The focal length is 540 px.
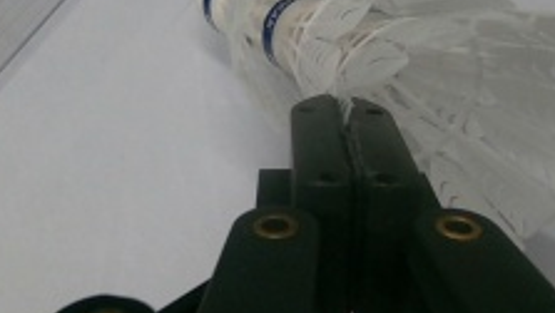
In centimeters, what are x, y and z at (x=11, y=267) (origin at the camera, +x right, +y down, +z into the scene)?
(-9.8, 4.1, 20.5)

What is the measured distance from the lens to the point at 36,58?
0.25 m

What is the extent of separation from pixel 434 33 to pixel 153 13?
0.493 feet

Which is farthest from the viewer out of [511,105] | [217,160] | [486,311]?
[217,160]

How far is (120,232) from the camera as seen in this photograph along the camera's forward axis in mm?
193

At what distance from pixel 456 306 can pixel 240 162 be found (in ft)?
0.43

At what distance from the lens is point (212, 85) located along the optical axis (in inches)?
8.07

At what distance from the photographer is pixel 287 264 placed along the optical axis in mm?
67

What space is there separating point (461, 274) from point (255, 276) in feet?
0.08

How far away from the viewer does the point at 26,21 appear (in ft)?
0.86

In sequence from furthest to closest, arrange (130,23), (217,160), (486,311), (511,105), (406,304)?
(130,23), (217,160), (511,105), (406,304), (486,311)

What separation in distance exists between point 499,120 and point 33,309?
0.542ft

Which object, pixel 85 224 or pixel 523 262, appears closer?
pixel 523 262

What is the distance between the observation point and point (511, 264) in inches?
2.58

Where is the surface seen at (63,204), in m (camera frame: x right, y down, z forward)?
(-0.081, 0.018, 0.208)

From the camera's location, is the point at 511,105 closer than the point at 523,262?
No

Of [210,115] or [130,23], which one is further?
[130,23]

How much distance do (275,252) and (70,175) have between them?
6.46 inches

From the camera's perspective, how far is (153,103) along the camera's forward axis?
21.2cm

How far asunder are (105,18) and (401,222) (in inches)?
8.03

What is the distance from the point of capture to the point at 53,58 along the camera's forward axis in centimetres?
24.5

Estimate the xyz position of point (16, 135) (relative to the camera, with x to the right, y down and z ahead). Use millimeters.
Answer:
(-111, -9, 233)

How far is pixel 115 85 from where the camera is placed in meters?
0.22
